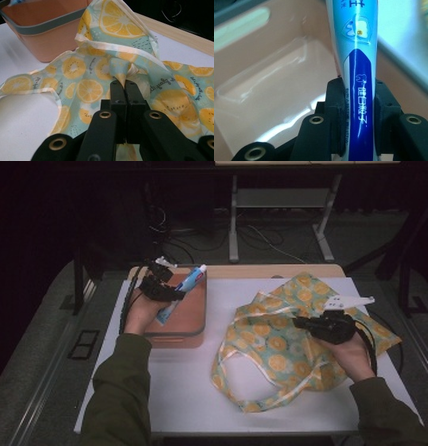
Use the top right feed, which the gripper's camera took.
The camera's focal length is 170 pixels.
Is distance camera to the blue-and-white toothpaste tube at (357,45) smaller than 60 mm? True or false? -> false
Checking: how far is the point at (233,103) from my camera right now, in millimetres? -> 244 mm.
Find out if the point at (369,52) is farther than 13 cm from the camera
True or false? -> false
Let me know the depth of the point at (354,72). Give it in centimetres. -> Its depth is about 8.3 cm.
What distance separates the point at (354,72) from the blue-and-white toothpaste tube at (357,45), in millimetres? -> Straight line: 13 mm.
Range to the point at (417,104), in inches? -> 6.2 in from the camera.
